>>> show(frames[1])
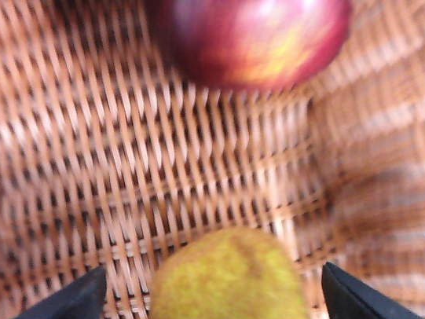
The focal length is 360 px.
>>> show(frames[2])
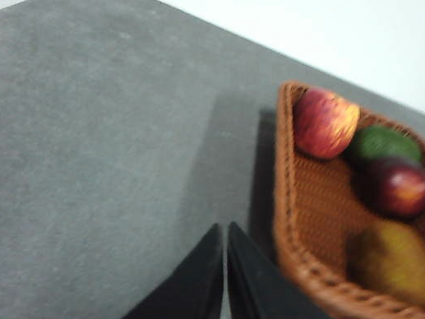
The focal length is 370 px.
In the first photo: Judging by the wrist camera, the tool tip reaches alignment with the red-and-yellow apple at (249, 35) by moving up.
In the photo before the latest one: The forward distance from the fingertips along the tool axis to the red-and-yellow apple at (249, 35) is 6 mm.
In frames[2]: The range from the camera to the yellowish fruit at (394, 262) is 264 mm.
